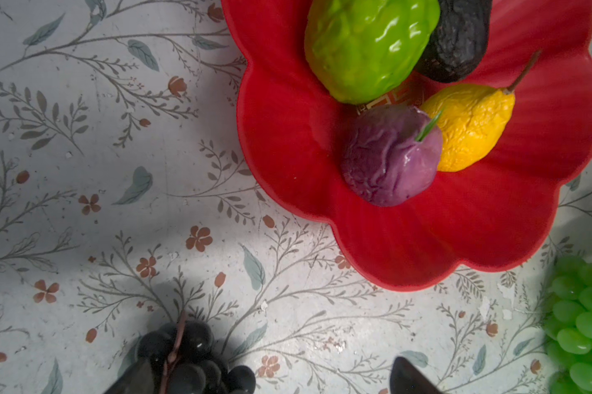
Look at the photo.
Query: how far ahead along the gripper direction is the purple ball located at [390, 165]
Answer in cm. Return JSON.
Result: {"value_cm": 8.7}
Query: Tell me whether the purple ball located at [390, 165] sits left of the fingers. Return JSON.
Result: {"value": false}
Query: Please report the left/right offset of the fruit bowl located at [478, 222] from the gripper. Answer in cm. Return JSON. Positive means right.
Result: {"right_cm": 14.8}
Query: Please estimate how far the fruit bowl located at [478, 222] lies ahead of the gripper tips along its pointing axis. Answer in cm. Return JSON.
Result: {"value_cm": 10.9}
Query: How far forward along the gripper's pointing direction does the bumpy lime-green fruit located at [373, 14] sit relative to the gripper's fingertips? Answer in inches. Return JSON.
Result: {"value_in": 3.9}
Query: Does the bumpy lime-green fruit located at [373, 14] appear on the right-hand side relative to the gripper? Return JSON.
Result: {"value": true}
